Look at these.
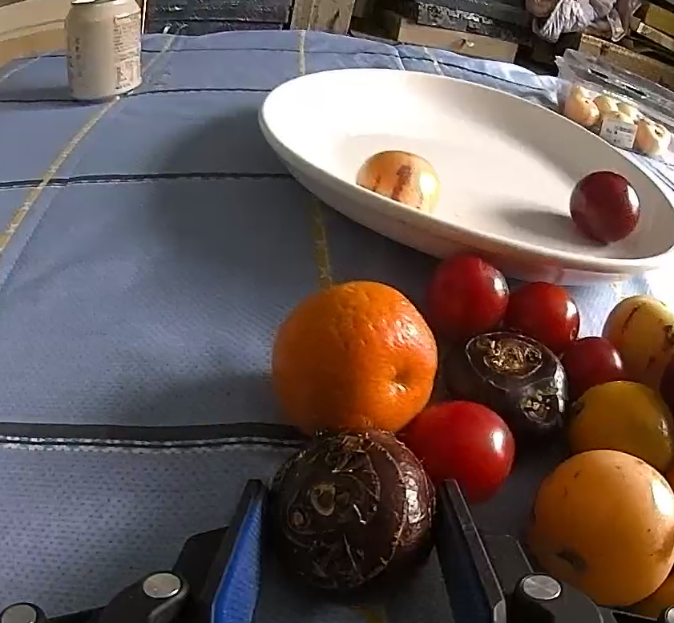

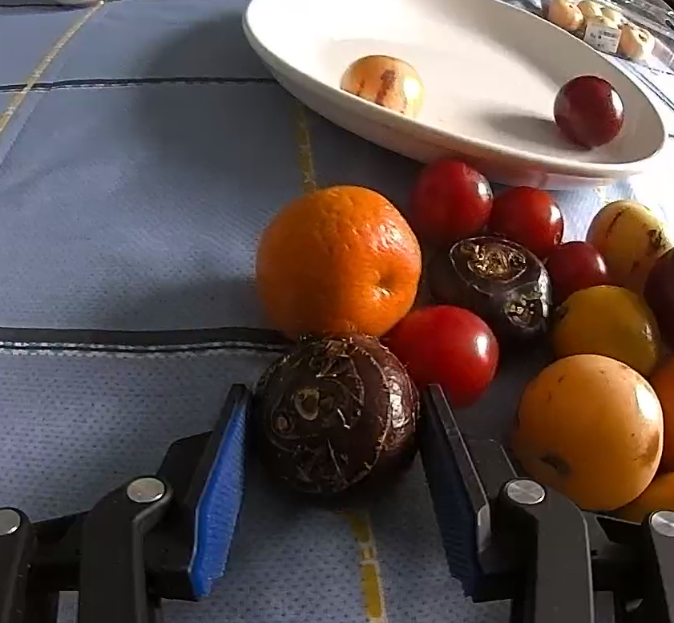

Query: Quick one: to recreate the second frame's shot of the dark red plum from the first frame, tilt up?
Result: No
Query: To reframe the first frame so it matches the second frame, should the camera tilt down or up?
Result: Down
